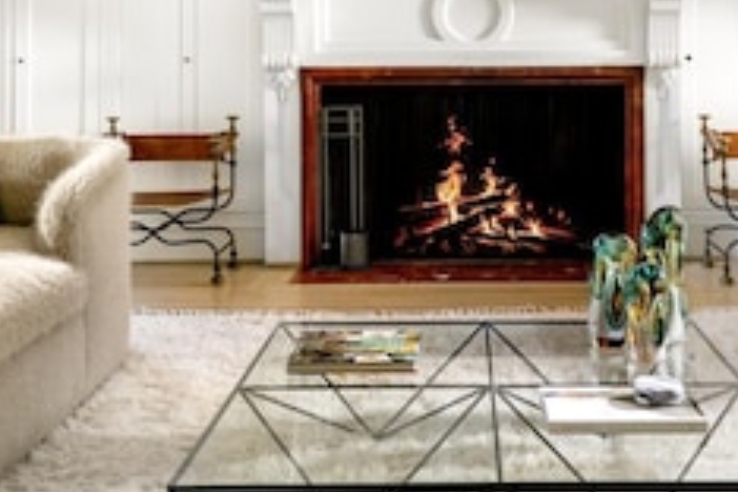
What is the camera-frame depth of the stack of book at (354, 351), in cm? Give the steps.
Opposite edges: (290, 352), (420, 352)
Real size across the line of sight ≈ 27.5 cm
Apparent size = 420 - 290 = 130 px
Focal length ≈ 1130 px
Depth = focal length * real size / apparent size = 1130 * 27.5 / 130 = 239.0 cm
